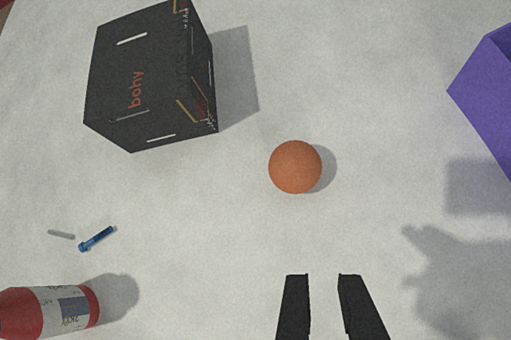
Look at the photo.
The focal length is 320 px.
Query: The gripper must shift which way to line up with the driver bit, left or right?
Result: left
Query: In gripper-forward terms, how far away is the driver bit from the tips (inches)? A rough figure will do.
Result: 5
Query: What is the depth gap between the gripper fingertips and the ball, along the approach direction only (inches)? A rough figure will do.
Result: 5
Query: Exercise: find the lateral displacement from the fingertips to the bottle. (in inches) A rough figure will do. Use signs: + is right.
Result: -8
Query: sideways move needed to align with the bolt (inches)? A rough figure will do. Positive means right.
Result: -7
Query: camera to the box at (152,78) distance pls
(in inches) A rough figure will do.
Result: 8
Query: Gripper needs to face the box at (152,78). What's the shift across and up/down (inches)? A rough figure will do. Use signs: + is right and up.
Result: -4, 3
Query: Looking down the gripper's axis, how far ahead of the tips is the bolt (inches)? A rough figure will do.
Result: 5
